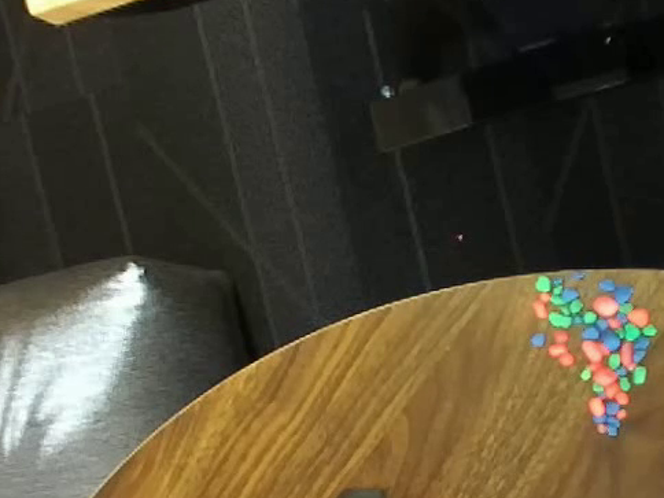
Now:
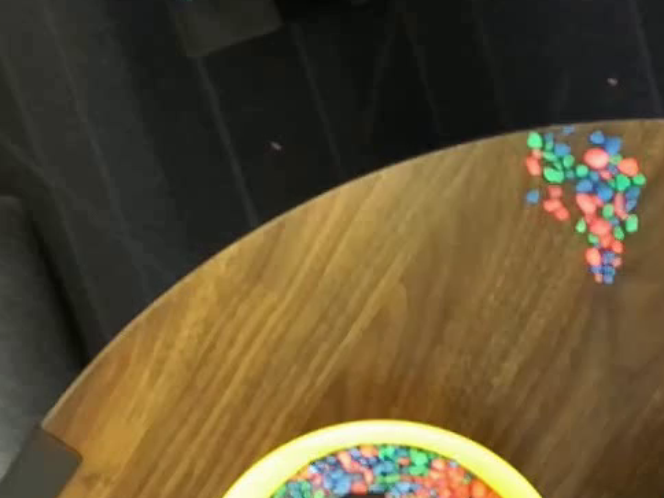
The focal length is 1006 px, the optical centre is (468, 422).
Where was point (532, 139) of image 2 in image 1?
[541, 282]
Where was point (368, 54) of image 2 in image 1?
[556, 153]
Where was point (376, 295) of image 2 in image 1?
[380, 425]
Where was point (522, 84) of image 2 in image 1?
out of view
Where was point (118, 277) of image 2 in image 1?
hidden
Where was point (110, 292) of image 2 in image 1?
hidden
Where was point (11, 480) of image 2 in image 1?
out of view
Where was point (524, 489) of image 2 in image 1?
out of view
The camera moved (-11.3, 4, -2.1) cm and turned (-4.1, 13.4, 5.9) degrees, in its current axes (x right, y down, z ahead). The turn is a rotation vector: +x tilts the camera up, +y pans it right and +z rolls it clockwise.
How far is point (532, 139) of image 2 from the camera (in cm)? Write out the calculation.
In image 1: (541, 282)
Lens distortion: small
Corrected for the turn = (541, 282) rotated by (4.1, -13.4, -5.9) degrees = (285, 211)
Disparity in x = 285 - 532 = -247 px
Pixels from centre = 285 - 468 = -183 px
Depth = (focal length × move right - pixels from centre × move ahead) / disparity = (1006 × (-11.3) - (-183) × (-2.1)) / (-247) = (-11367.8 - 384.3) / (-247) = -11752.1 / (-247) = 47.6 cm
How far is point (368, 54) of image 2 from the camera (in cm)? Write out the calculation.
In image 1: (556, 153)
Lens distortion: small
Corrected for the turn = (556, 153) rotated by (4.1, -13.4, -5.9) degrees = (286, 75)
Disparity in x = 286 - 368 = -82 px
Pixels from centre = 286 - 468 = -182 px
Depth = (focal length × move right - pixels from centre × move ahead) / disparity = (1006 × (-11.3) - (-182) × (-2.1)) / (-82) = (-11367.8 - 382.2) / (-82) = -11750 / (-82) = 143.3 cm
